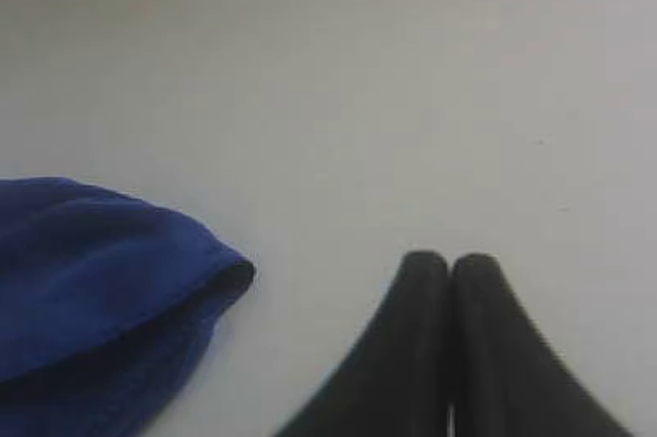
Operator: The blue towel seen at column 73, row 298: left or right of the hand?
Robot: left
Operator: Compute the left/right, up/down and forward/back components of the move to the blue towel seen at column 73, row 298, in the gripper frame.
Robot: left by 14.9 cm, then down by 11.7 cm, then forward by 18.4 cm
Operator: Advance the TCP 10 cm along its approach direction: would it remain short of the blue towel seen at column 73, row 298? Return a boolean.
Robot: true
